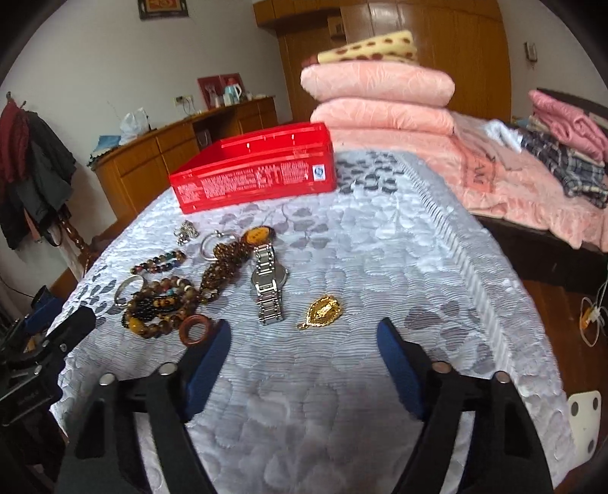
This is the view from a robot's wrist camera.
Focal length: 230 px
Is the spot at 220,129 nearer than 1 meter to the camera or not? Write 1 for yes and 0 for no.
0
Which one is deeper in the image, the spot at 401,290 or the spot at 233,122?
The spot at 233,122.
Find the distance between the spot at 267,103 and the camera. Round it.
Roughly 2.4 meters.
